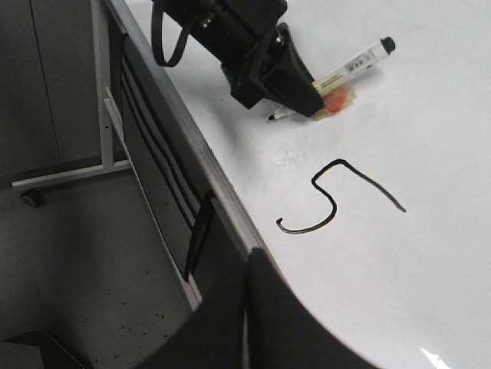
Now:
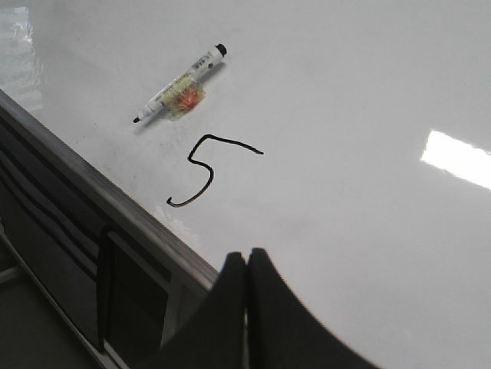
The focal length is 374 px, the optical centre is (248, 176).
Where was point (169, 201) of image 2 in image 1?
[278, 222]
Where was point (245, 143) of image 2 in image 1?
[386, 189]
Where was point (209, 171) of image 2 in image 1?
[331, 206]
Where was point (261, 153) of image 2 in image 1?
[404, 210]
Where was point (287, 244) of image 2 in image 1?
[402, 338]
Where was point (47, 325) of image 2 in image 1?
[146, 218]
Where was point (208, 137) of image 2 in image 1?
[341, 162]
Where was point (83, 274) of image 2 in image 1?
[182, 218]
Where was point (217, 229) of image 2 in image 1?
[324, 279]
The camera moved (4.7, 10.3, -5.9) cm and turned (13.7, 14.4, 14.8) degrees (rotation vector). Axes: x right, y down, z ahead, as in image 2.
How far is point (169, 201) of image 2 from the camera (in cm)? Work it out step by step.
Same point in image 1: (278, 222)
Lens distortion: small
Without the rotation = (278, 222) rotated by (-13.7, -14.4, -14.8) degrees = (207, 320)
Disparity in y = 320 − 201 = 119 px
Pixels from centre = 320 − 176 = 144 px
Depth = (focal length × move down − pixels from centre × move ahead) ÷ disparity = (374 × 10.3 − 144 × (-5.9)) ÷ 119 = (3852.2 − (-849.6)) ÷ 119 = 4701.8 ÷ 119 = 39.5 cm
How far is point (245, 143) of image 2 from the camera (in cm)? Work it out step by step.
Same point in image 1: (386, 189)
Lens distortion: small
Without the rotation = (386, 189) rotated by (-13.7, -14.4, -14.8) degrees = (299, 254)
Disparity in y = 254 − 143 = 111 px
Pixels from centre = 254 − 176 = 78 px
Depth = (focal length × move down − pixels from centre × move ahead) ÷ disparity = (374 × 10.3 − 78 × (-5.9)) ÷ 111 = (3852.2 − (-460.2)) ÷ 111 = 4312.4 ÷ 111 = 38.9 cm
